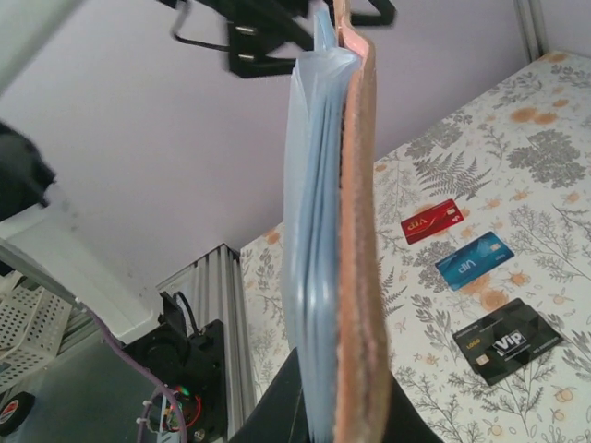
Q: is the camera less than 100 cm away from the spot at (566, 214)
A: yep
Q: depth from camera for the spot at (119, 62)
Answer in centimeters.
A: That's 63.9 cm.
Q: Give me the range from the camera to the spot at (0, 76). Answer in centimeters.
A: Roughly 34.7 cm.
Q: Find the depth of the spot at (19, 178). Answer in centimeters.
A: 37.4 cm from the camera.
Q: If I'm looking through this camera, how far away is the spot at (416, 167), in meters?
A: Around 0.671 m.
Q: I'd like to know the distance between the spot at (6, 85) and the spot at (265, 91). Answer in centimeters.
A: ~40.5 cm
